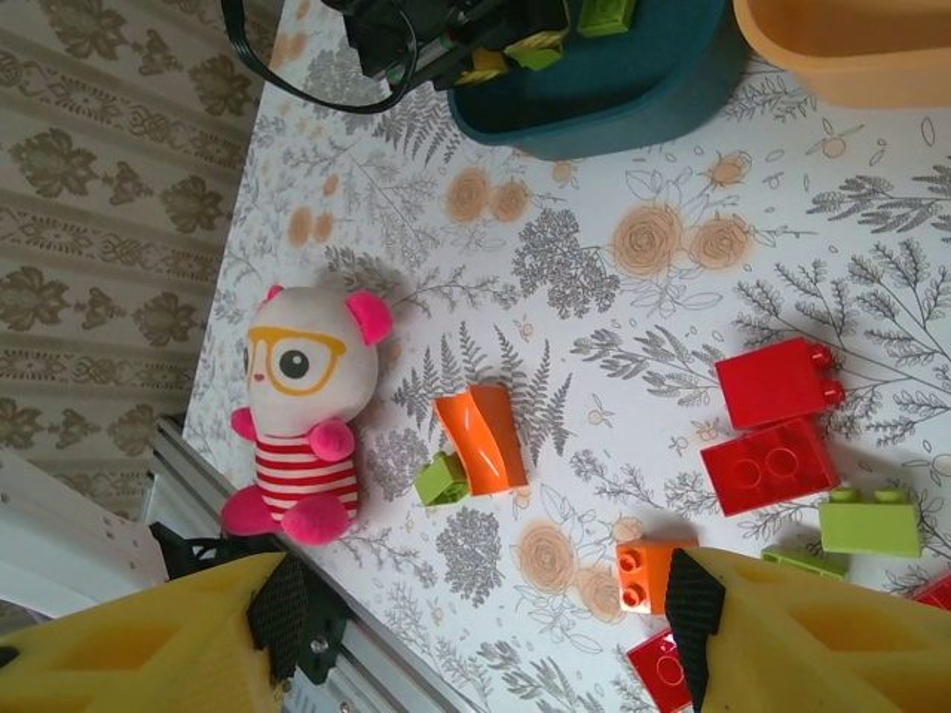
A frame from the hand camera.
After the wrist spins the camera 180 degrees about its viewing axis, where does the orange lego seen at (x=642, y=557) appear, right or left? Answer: left
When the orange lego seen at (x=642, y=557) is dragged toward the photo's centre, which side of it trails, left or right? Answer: right
